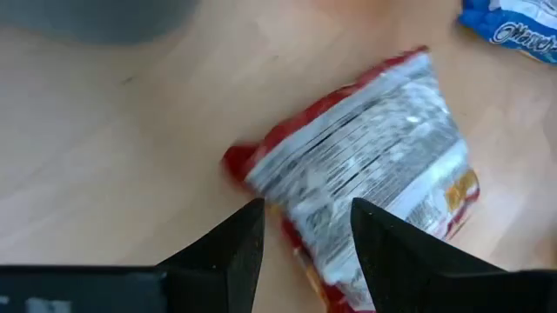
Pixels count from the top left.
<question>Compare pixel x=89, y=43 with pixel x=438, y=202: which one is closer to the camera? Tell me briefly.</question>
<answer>Looking at pixel x=89, y=43 and pixel x=438, y=202, what sits nearer the lens is pixel x=89, y=43.</answer>
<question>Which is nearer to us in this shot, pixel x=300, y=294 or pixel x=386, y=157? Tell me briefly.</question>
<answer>Between pixel x=300, y=294 and pixel x=386, y=157, the one more in the foreground is pixel x=386, y=157.</answer>
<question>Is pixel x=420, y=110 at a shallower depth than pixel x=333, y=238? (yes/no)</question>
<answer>No.</answer>
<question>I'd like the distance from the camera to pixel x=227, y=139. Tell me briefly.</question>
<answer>The depth of pixel x=227, y=139 is 13.9 centimeters.</answer>
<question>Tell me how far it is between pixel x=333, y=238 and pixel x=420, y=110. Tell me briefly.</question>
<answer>The Euclidean distance from pixel x=333, y=238 to pixel x=420, y=110 measures 8.0 centimeters.</answer>
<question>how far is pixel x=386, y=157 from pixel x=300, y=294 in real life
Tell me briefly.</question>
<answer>The estimated distance from pixel x=386, y=157 to pixel x=300, y=294 is 9.1 centimeters.</answer>
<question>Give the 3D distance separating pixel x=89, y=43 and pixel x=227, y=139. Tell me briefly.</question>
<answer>From pixel x=89, y=43 to pixel x=227, y=139 it is 6.9 centimeters.</answer>
